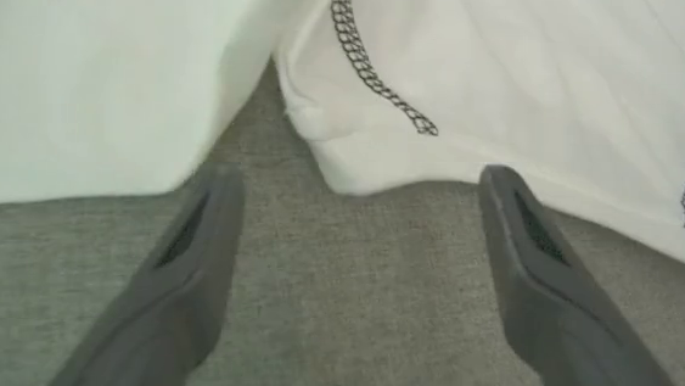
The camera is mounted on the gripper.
depth of pixel (671, 174)
Tell me briefly.
Answer:
Depth: 200mm.
depth of pixel (611, 108)
Tell me briefly.
Answer:
Depth: 199mm.
depth of pixel (453, 284)
Tell me briefly.
Answer:
Depth: 163mm.
